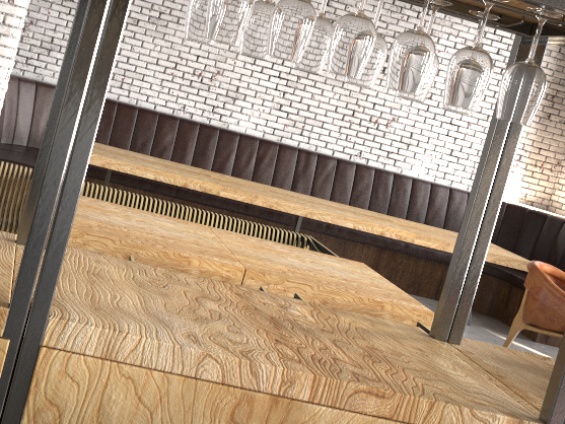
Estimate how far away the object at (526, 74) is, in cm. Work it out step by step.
Edge pixels: (542, 7), (509, 122)
Actual size ≈ 28.1 cm
Size in pixels = √((542 − 509)² + (122 − 7)²) = 120 px
Focal length ≈ 900 px
Distance = focal length × actual size / size in pixels = 900 × 28.1 / 120 = 210.8 cm
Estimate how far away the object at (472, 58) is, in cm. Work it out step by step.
Edge pixels: (488, 2), (460, 112)
Actual size ≈ 30.3 cm
Size in pixels = √((488 − 460)² + (112 − 2)²) = 114 px
Distance = focal length × actual size / size in pixels = 900 × 30.3 / 114 = 239.2 cm
